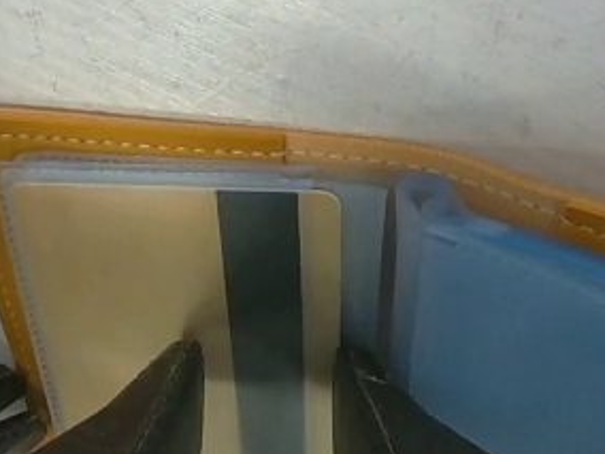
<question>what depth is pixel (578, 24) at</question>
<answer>110 mm.</answer>
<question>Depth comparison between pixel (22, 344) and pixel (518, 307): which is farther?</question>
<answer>Pixel (22, 344).</answer>
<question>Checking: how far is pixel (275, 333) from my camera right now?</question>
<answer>145 mm.</answer>
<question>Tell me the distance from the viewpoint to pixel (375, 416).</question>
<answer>105 mm.</answer>
